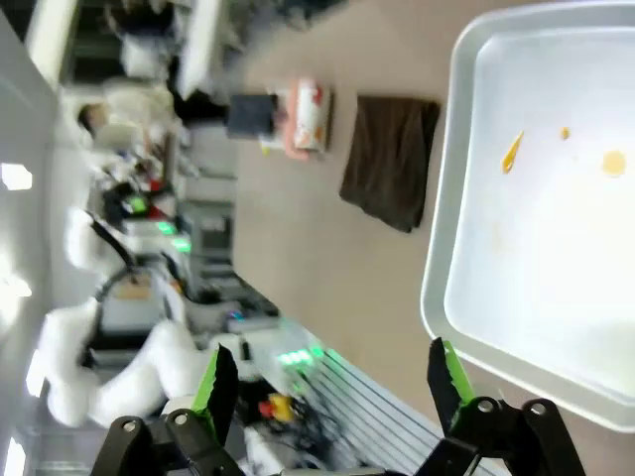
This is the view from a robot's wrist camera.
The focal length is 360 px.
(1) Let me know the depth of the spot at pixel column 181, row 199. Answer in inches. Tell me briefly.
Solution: Its depth is about 101.7in.
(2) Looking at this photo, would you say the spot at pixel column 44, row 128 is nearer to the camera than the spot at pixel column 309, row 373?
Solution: No
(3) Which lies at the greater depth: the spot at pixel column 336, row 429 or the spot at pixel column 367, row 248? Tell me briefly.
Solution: My answer is the spot at pixel column 336, row 429.
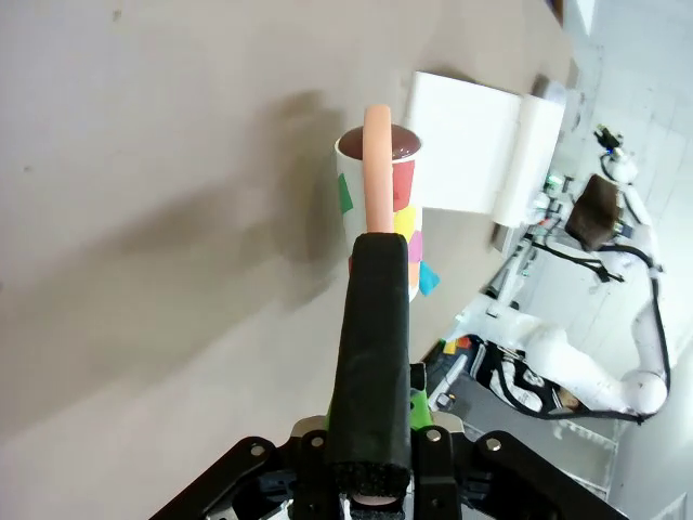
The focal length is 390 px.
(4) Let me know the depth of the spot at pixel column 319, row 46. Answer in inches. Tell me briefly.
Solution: Its depth is about 6.7in.
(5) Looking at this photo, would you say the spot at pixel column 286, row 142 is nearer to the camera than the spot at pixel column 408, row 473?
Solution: No
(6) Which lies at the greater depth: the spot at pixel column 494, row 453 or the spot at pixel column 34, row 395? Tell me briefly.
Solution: My answer is the spot at pixel column 34, row 395.
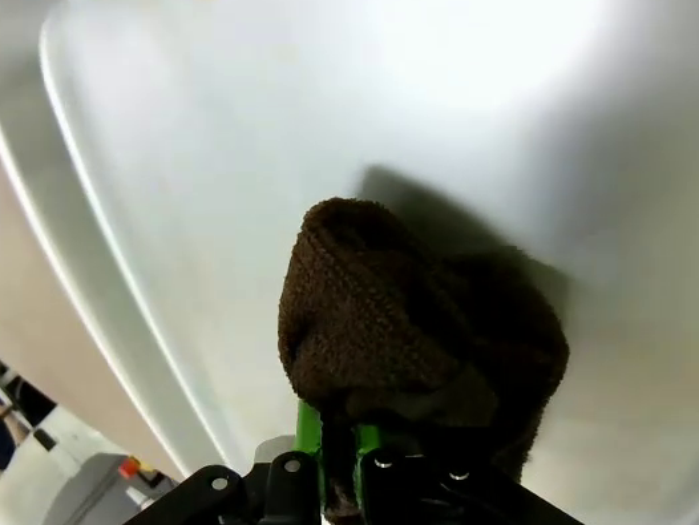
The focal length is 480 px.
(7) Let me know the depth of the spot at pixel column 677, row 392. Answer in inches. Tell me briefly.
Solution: Its depth is about 4.5in.
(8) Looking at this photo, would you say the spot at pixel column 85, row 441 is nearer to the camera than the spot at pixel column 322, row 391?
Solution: No
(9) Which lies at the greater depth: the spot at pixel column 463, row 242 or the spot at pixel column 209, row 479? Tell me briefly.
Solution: My answer is the spot at pixel column 463, row 242.
